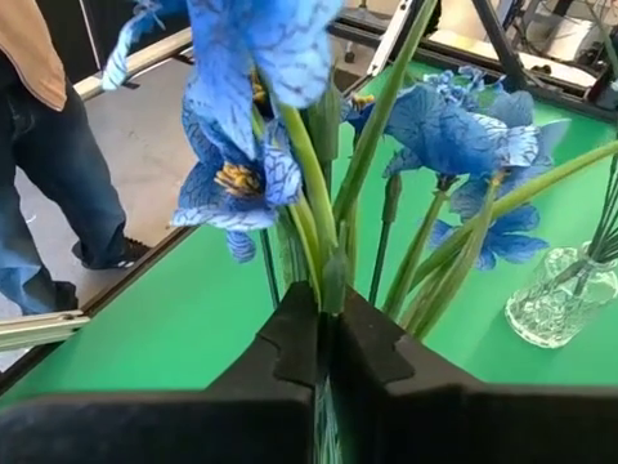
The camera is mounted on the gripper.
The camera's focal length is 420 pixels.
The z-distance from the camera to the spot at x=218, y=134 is nine centimetres.
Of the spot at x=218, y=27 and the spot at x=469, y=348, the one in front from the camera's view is the spot at x=218, y=27.
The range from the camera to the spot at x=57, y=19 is one hundred ninety-four centimetres.
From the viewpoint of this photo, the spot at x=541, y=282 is forty-one centimetres away.
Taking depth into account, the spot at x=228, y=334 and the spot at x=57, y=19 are two hundred twenty-one centimetres apart.
